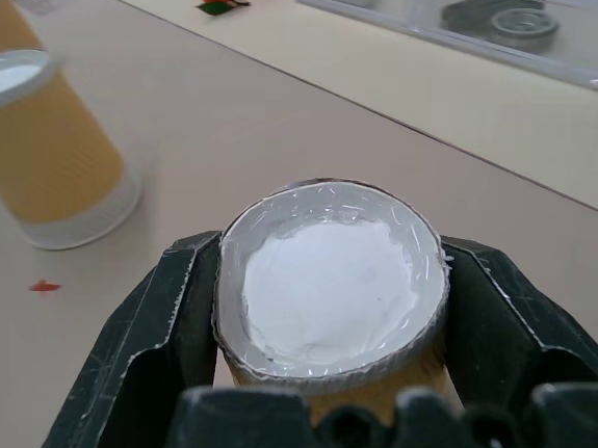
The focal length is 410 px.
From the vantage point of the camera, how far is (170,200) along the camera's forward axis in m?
0.236

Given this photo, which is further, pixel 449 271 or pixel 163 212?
pixel 163 212

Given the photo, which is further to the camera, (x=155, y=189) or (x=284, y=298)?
(x=155, y=189)

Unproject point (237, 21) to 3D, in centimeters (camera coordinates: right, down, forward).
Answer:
(-6.3, -20.8, 42.0)

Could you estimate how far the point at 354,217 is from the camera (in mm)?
96

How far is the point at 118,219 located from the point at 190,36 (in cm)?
25.5

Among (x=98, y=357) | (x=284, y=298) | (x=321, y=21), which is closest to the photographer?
(x=98, y=357)

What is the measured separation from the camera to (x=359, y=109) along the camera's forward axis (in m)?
0.277

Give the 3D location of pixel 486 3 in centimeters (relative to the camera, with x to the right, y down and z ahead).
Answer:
(13.2, -15.6, 29.1)

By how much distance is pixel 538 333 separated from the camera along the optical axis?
6.1 cm

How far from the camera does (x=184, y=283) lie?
73 mm

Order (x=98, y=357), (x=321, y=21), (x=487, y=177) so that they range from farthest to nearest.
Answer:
(x=321, y=21) > (x=487, y=177) > (x=98, y=357)

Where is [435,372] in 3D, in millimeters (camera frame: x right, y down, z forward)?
(27, 29, 82)

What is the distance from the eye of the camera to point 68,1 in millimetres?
539

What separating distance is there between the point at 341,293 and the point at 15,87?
17.6cm

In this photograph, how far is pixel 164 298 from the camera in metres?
0.068

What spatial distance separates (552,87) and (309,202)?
0.253 meters

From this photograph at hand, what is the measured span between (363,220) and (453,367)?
0.036 meters

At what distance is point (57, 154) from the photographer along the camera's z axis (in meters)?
0.196

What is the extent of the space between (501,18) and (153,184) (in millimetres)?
262

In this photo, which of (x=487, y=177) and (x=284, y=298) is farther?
(x=487, y=177)

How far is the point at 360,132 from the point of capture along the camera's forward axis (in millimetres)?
258

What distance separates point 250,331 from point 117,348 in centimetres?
2.5
